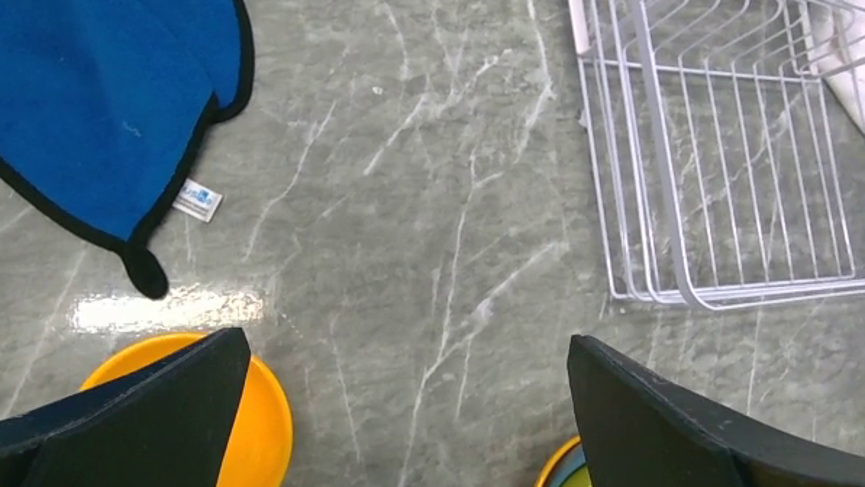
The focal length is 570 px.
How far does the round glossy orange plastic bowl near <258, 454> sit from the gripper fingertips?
210mm

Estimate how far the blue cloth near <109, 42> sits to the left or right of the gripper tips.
187mm left

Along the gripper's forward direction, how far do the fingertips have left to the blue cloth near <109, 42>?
236mm

